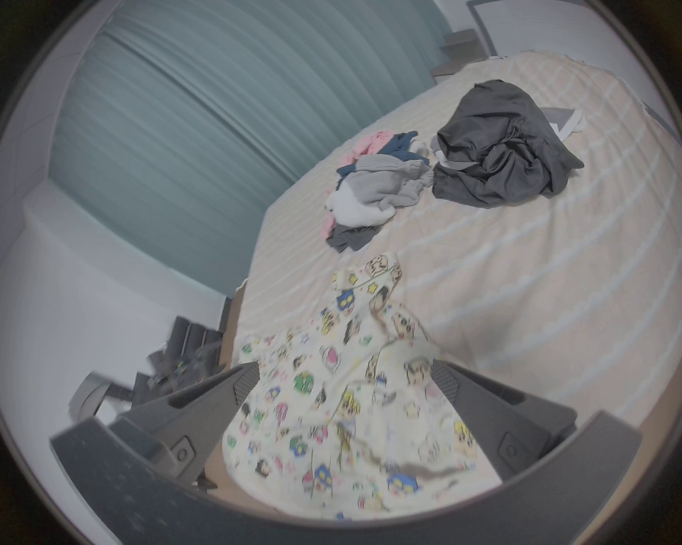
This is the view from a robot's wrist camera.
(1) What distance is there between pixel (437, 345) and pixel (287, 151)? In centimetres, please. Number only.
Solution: 144.0
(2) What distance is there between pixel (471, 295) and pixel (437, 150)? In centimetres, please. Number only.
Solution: 38.6
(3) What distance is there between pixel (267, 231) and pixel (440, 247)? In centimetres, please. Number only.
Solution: 89.6
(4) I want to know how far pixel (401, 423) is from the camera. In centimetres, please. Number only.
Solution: 19.8
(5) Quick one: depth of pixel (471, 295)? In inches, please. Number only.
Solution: 9.2
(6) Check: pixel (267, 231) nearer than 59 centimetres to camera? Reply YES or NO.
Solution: NO
